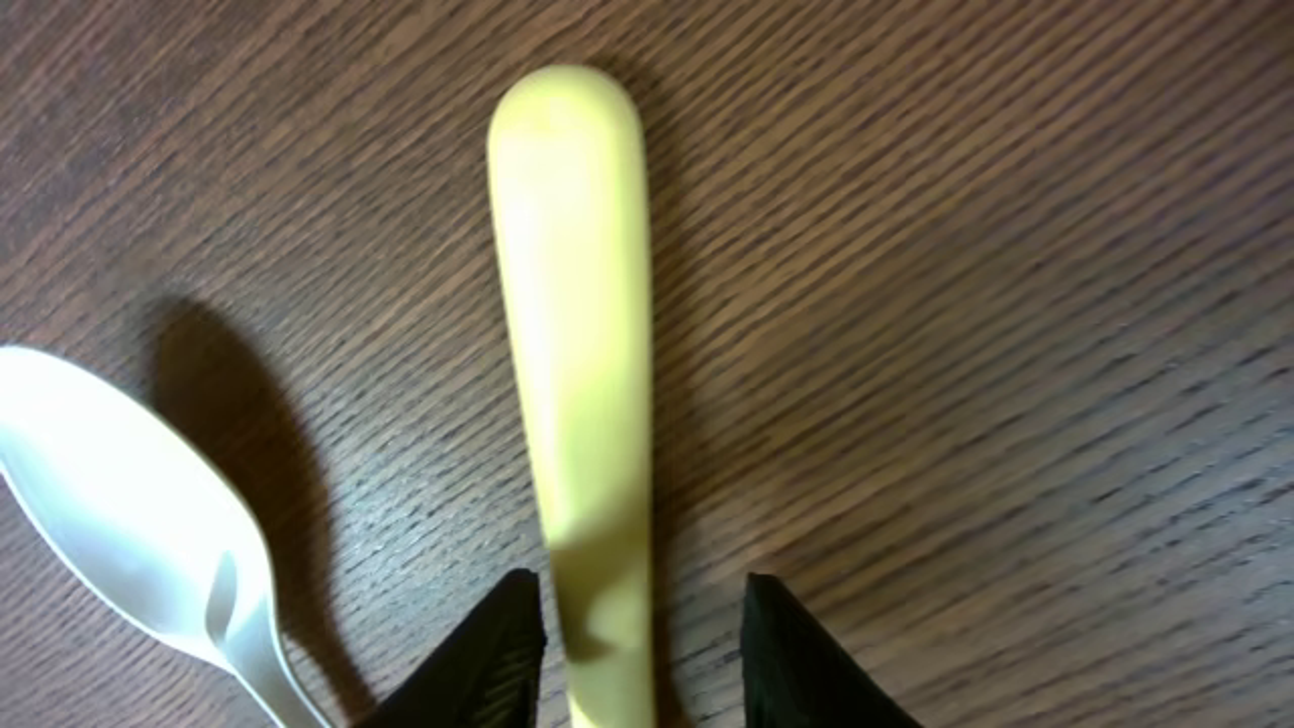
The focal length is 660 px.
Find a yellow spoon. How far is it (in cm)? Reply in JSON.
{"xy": [569, 170], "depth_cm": 8.3}
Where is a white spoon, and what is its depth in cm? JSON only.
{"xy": [132, 506], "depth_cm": 11.1}
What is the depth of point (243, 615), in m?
0.111
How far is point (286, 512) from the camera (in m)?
0.117
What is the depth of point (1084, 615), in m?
0.092
